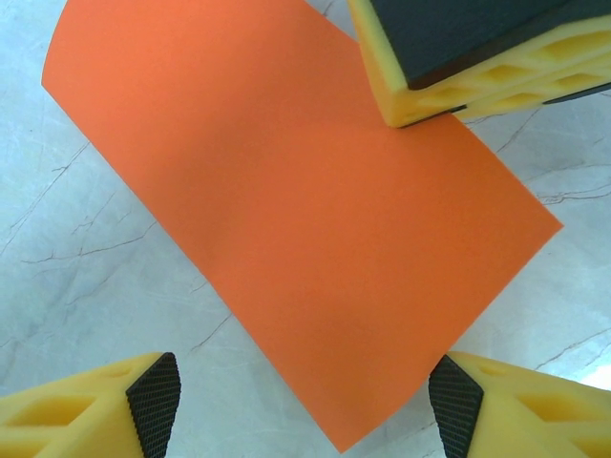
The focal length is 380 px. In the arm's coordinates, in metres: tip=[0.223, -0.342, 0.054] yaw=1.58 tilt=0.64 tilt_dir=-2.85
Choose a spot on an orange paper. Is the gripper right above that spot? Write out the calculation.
Orange paper: at (355, 239)
Where the gripper would land: (319, 354)
Error right in the picture ≈ 0.012 m
Error up in the picture ≈ 0.035 m
Picture right, in the arm's axes = (cos(yaw), sin(yaw)) = (cos(1.58), sin(1.58)) = (-0.009, 1.000)
Picture up, in the arm's axes = (-sin(yaw), cos(yaw)) = (-1.000, -0.009)
Move = error right · picture right + error up · picture up = 0.012 · (-0.009, 1.000) + 0.035 · (-1.000, -0.009) = (-0.035, 0.012) m
New position = tip + move = (0.223, -0.342) + (-0.035, 0.012) = (0.188, -0.330) m
Distance to move = √((-0.035)² + 0.012²) = 0.037 m
Lined up (within 0.02 m)? 0.037 ≥ 0.02, so no
